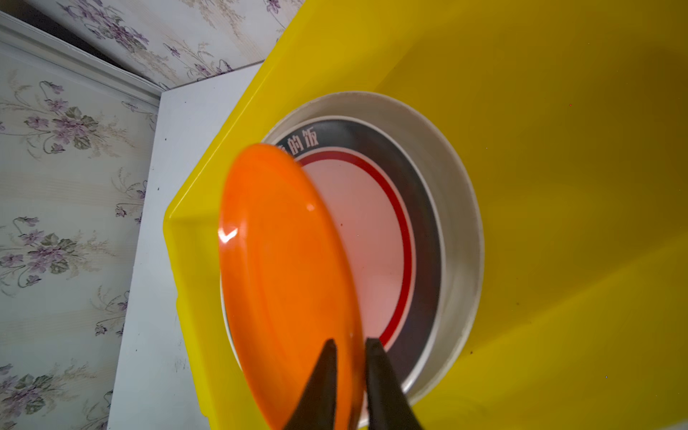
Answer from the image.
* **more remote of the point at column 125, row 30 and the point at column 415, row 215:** the point at column 125, row 30
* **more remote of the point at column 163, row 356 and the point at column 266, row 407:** the point at column 163, row 356
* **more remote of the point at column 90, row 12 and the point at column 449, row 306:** the point at column 90, row 12
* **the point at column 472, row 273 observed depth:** 11.3 centimetres
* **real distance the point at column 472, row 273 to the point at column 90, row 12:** 60.6 centimetres
